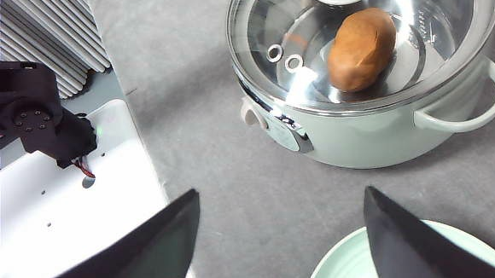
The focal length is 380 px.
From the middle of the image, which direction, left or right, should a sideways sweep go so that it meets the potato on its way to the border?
right
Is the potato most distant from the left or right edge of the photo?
left
